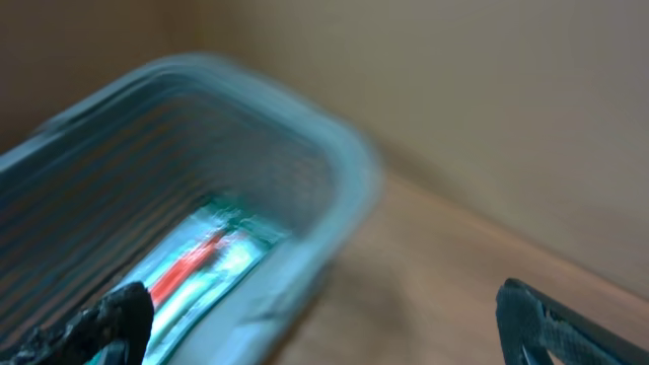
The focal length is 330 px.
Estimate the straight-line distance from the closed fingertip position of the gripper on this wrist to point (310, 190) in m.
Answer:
0.30

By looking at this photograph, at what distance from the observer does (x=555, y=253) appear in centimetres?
54.2

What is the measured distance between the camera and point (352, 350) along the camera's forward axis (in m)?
0.47

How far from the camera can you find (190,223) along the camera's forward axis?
20.34 inches

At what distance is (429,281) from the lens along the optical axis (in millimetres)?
522

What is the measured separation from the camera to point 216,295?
1.493 feet

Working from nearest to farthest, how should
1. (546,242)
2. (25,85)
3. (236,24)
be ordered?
1. (25,85)
2. (546,242)
3. (236,24)

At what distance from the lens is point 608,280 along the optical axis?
0.52m

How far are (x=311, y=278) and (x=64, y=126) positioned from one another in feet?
0.96

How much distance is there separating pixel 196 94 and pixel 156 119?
5.7 centimetres

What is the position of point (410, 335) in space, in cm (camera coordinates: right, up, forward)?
(12.2, -22.1, 47.7)

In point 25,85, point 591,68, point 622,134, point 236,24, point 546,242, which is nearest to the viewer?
point 591,68

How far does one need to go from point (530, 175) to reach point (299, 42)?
16.53 inches

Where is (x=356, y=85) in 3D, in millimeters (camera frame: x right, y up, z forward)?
(51, 163, 551)

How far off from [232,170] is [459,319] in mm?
411

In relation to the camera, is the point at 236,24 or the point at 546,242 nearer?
the point at 546,242

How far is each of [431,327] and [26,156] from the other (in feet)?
1.73

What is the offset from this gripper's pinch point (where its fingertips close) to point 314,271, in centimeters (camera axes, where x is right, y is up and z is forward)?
(-0.7, -3.2, 15.0)

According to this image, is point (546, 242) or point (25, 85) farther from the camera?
point (546, 242)

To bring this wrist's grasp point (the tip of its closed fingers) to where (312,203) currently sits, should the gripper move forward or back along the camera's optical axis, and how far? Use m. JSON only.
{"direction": "forward", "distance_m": 0.324}

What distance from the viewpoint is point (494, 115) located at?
43.9 cm

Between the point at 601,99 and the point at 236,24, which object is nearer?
the point at 601,99

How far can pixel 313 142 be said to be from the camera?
0.34 m

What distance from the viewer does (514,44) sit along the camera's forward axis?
0.37m

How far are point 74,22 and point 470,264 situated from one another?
693 millimetres

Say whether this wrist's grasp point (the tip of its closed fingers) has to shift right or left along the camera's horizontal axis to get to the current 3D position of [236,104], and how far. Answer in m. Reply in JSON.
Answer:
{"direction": "left", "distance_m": 0.103}

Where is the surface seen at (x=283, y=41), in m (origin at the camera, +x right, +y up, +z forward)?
(-0.075, 0.251, 0.580)
